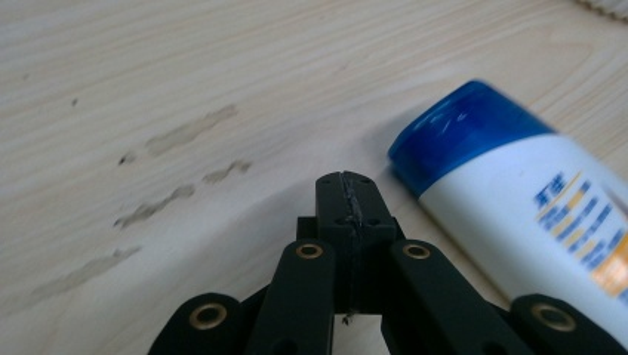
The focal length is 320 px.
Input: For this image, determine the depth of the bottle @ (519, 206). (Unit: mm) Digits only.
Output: 106
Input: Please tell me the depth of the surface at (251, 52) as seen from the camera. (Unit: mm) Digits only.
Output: 151
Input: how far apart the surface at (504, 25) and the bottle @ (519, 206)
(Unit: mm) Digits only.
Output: 118
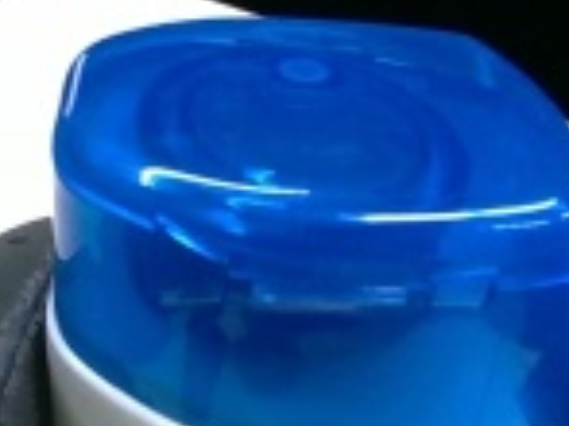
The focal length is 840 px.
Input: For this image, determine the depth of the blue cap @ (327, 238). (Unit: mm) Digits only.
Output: 65
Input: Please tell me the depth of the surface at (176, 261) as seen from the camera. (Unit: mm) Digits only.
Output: 66
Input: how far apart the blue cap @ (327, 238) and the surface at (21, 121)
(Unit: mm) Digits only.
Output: 370
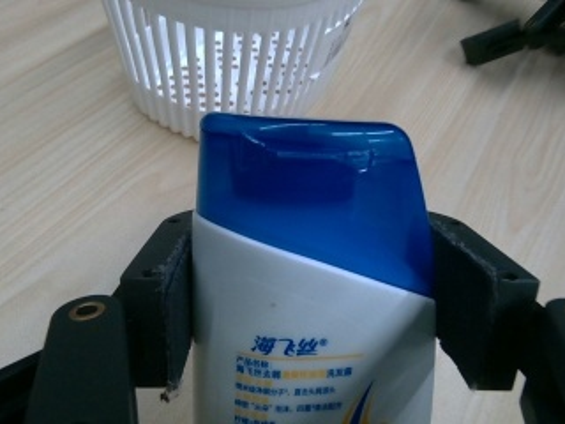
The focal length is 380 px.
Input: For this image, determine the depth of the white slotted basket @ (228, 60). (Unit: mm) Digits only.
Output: 172
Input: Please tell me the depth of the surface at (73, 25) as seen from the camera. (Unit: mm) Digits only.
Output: 262
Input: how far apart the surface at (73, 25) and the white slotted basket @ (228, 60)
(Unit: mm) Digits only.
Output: 164
